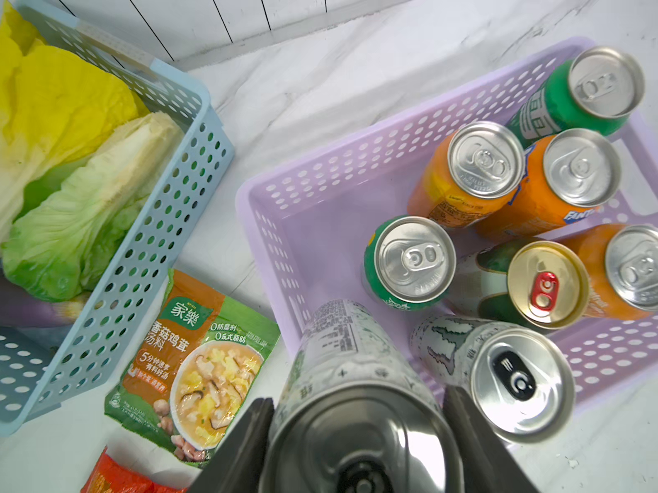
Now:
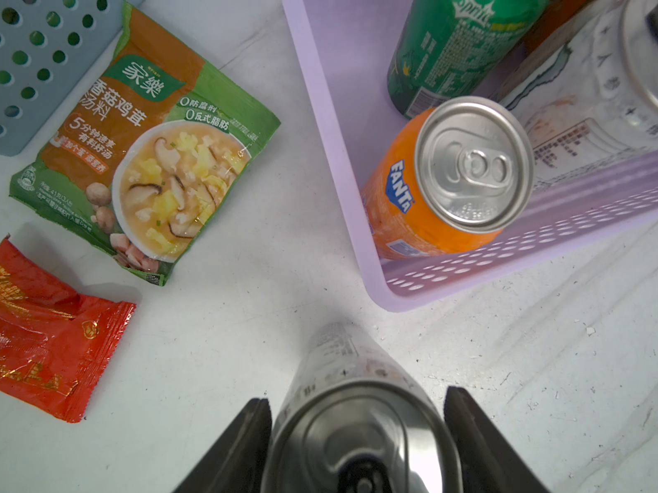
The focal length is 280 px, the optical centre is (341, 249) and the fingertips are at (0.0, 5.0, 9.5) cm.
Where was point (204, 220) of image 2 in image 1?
[234, 411]
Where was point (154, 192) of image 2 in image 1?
[198, 397]
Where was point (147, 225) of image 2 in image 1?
[195, 425]
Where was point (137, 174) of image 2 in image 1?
[186, 386]
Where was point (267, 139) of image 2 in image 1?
[274, 343]
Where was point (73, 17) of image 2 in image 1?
[139, 291]
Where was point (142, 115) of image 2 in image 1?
[186, 342]
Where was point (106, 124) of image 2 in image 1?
[163, 353]
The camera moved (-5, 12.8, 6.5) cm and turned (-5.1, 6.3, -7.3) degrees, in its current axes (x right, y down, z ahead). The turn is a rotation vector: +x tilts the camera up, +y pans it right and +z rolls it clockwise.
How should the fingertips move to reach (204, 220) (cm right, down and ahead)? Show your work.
In image 1: (234, 411)
Lens distortion: small, but non-square pixels can throw off triangulation
Depth: about 20.3 cm
Right of the camera = (x - centre x) * depth / focal length = (204 - 341) * 20.3 / 280 = -9.9 cm
Down from the camera = (y - centre y) * depth / focal length = (220 - 249) * 20.3 / 280 = -2.1 cm
From the fingertips = (right, down, depth) - fingertips = (-9.9, -2.1, 20.3) - (0.0, 5.0, 9.5) = (-9.9, -7.1, 10.8) cm
Between the fingers? no
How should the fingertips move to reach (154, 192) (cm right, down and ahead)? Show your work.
In image 1: (198, 397)
Lens distortion: small, but non-square pixels can throw off triangulation
Depth: about 19.7 cm
Right of the camera: about -13.2 cm
Down from the camera: about -3.8 cm
From the fingertips = (right, down, depth) - fingertips = (-13.2, -3.8, 19.7) - (0.0, 5.0, 9.5) = (-13.2, -8.8, 10.2) cm
Between the fingers? no
